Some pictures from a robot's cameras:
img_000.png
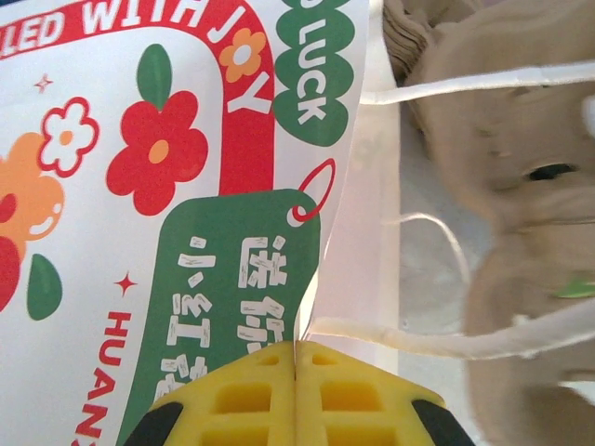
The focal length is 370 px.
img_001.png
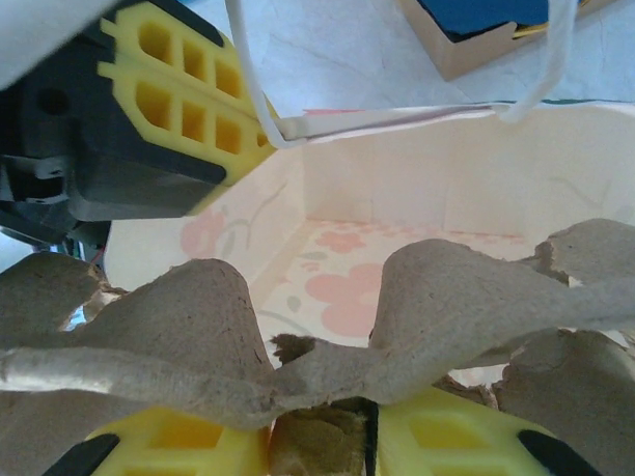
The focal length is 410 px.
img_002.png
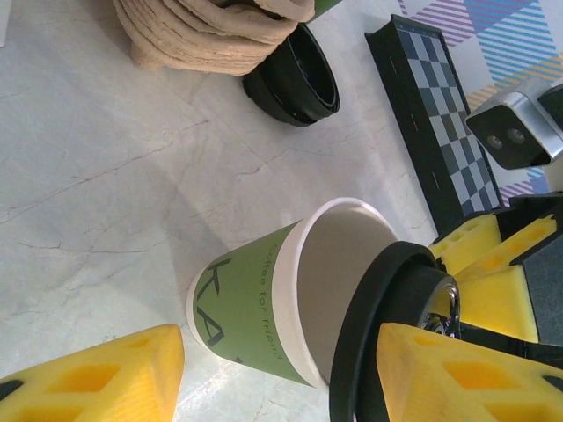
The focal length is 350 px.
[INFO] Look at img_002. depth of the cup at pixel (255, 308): 14.6 centimetres.
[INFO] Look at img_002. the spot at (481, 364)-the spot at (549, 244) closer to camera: The spot at (481, 364).
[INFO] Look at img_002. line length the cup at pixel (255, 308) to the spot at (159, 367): 7.1 centimetres.
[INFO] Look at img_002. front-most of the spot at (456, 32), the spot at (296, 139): The spot at (296, 139).
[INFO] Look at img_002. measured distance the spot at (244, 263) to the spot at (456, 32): 63.9 centimetres.
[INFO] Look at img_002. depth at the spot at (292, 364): 13.3 centimetres.
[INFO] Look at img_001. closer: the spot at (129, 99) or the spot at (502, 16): The spot at (129, 99).
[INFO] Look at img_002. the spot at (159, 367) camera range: 7.7 centimetres.
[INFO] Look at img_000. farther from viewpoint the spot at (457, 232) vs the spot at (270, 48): The spot at (457, 232).
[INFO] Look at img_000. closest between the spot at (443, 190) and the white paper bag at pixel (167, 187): The white paper bag at pixel (167, 187).
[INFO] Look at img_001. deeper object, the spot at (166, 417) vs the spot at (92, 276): The spot at (92, 276).
